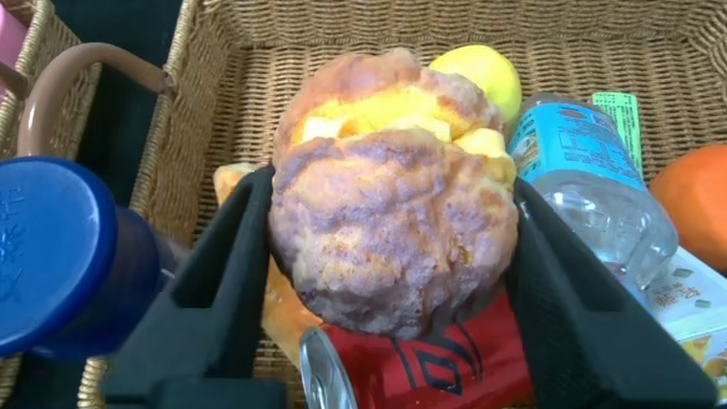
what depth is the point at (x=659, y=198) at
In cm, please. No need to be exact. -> 25 cm.
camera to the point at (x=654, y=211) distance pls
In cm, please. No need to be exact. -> 16 cm.
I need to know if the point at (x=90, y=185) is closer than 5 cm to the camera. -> No.
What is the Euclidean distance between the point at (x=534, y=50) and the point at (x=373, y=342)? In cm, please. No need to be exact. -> 29 cm.
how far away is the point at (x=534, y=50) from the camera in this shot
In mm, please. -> 336 mm.
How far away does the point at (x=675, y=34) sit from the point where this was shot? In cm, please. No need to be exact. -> 33 cm.
